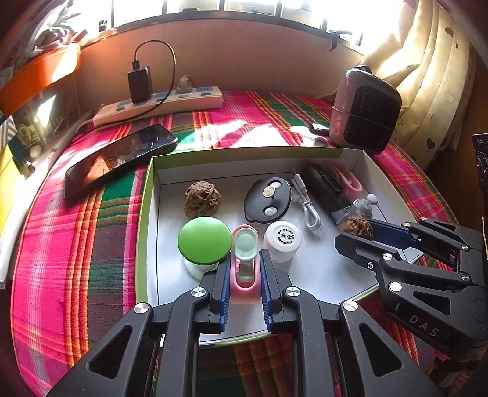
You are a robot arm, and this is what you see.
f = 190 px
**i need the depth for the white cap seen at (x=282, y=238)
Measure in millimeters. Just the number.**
128

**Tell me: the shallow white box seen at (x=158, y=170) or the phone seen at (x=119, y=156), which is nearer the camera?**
shallow white box

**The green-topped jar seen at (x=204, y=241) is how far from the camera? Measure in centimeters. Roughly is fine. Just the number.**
11

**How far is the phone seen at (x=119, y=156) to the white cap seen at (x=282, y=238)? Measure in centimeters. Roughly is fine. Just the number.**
20

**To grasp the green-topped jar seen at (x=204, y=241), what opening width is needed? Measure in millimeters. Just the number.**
32

